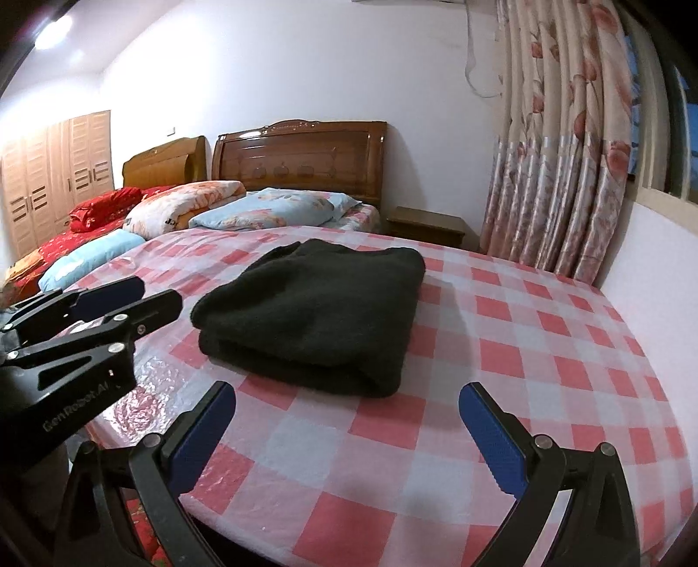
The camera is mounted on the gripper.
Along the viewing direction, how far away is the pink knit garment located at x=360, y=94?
No pink knit garment in view, so I can't say.
